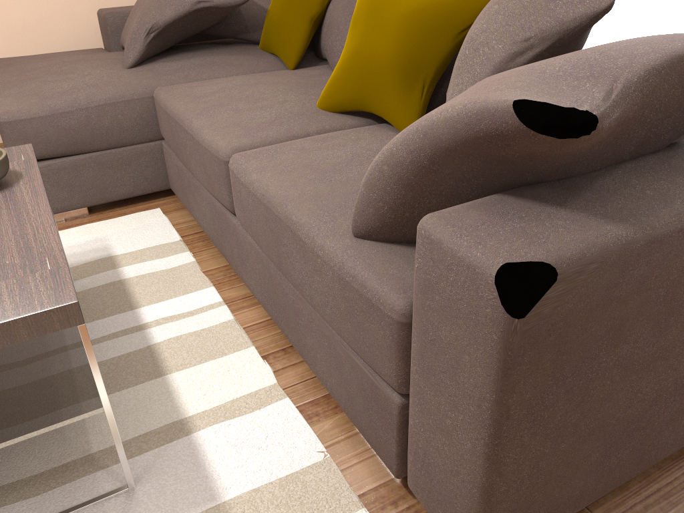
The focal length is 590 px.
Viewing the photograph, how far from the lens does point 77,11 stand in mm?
3682

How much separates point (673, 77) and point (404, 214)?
0.54 m

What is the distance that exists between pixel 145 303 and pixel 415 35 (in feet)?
4.30

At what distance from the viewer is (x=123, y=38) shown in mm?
3158

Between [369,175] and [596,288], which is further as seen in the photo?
[369,175]

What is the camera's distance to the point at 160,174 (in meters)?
2.87

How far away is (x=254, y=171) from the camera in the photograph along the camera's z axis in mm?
1768

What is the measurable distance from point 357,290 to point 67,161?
1.92m

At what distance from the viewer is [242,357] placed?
1869mm

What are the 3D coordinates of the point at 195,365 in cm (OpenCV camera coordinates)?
(-46, 34, 184)

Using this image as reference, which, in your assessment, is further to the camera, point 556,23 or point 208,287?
point 208,287

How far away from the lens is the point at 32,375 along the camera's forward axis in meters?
1.42

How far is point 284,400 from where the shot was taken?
5.58 ft

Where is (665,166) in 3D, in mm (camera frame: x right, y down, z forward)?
(631, -175, 1155)

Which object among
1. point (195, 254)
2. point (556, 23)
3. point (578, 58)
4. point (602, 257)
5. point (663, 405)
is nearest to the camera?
point (602, 257)

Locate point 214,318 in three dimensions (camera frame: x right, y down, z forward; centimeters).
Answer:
(-44, 22, 205)

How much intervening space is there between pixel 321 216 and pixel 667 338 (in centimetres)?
80

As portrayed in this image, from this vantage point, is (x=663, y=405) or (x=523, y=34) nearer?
(x=663, y=405)

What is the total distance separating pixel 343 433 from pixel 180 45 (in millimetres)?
2660

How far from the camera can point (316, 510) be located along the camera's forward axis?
1378 mm

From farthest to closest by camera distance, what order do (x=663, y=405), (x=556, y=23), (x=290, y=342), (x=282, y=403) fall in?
(x=290, y=342) → (x=282, y=403) → (x=556, y=23) → (x=663, y=405)

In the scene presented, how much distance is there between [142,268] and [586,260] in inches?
73.4

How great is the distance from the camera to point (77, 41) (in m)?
3.75
